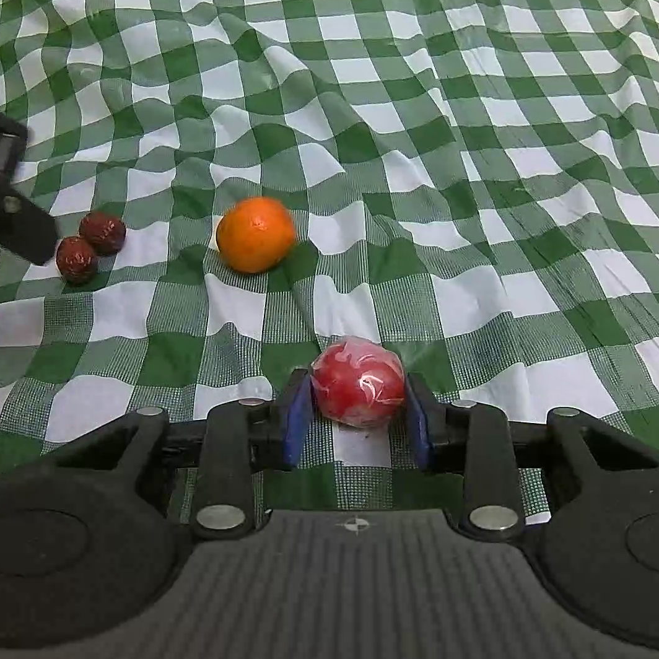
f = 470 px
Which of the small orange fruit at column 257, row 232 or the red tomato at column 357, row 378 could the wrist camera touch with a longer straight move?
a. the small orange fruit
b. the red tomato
a. the small orange fruit
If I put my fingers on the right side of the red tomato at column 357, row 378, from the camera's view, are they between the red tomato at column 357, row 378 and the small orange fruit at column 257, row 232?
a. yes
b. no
b. no
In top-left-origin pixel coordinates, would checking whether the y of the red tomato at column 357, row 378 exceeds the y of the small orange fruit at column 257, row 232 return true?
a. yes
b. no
a. yes
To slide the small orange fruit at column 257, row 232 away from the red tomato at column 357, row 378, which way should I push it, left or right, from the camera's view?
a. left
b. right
a. left
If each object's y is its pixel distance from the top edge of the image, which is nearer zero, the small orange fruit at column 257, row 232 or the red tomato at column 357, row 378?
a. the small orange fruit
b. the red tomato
a. the small orange fruit
